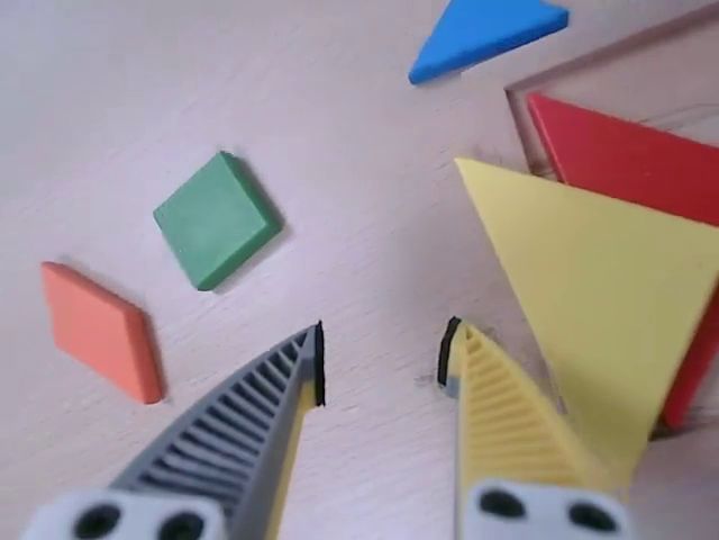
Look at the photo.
1. If you measured straight from the yellow triangle located at (595, 294) to the spot at pixel (494, 88) with a ruler, what would you get, in millimeters?
68mm
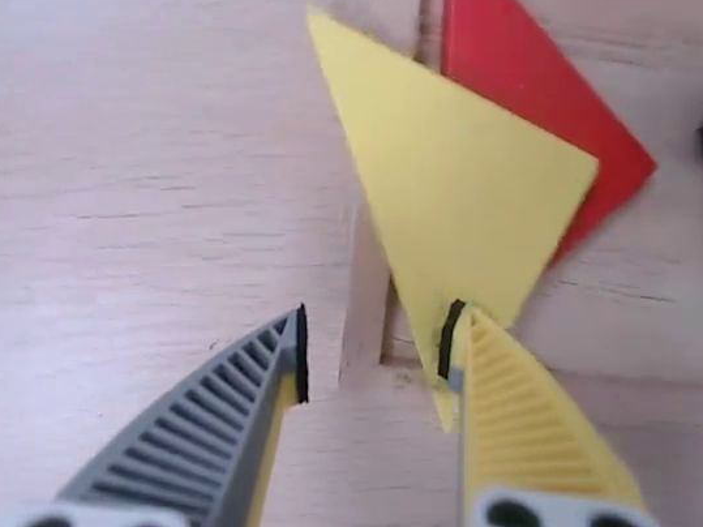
2. If you measured straight from the red triangle located at (536, 102) to the spot at pixel (68, 371) with a ruler, what would you get, in millimeters?
130mm
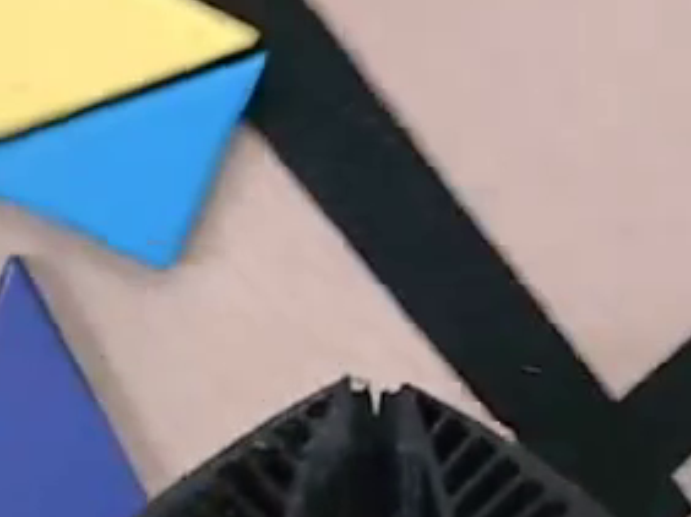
3. If you measured straight from the spot at pixel (280, 491) to the dark blue triangle located at (23, 444) with a ruler, what would you get, in millimeters?
71mm
